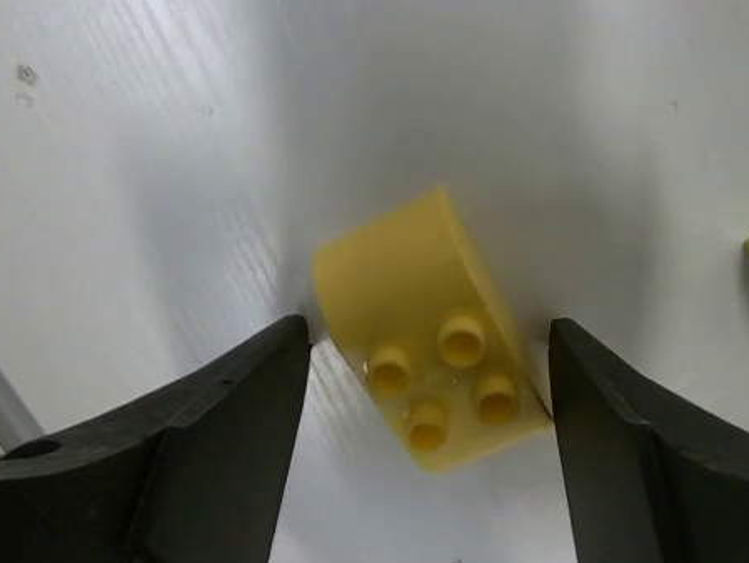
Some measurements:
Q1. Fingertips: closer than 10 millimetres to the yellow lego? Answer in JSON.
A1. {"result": false}

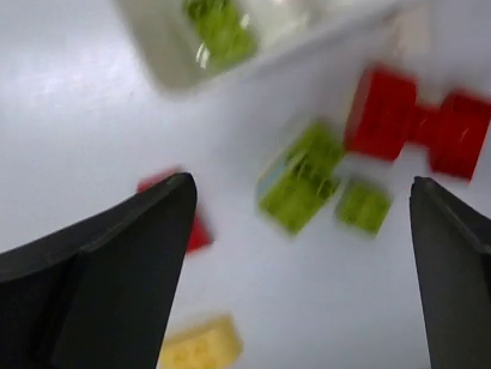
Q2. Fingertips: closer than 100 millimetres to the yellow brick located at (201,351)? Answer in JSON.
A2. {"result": false}

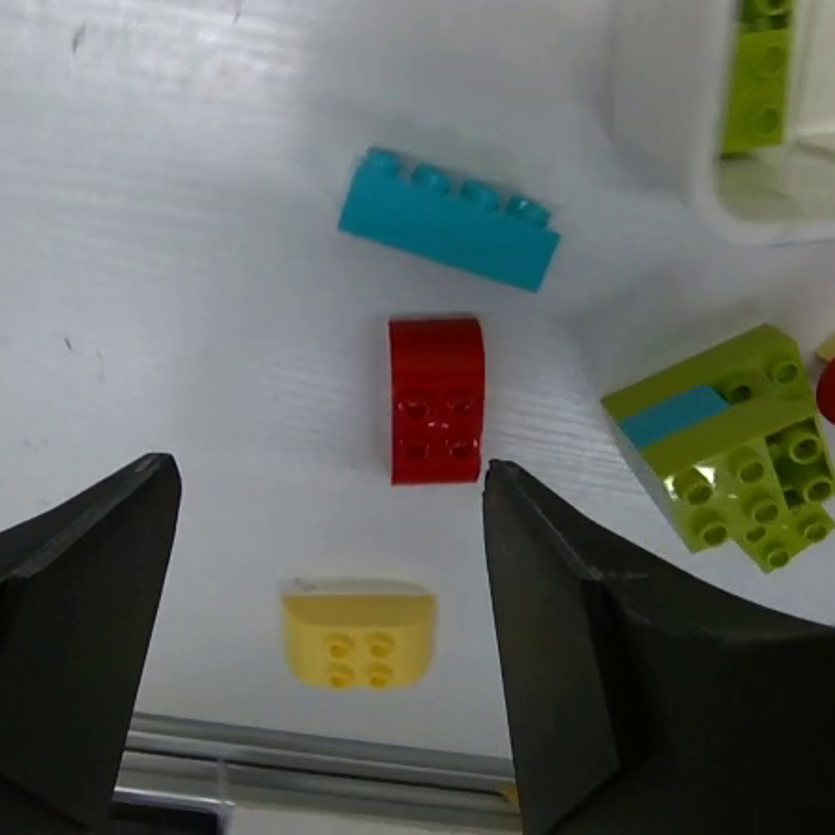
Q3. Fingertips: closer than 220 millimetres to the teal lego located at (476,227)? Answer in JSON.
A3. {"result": true}

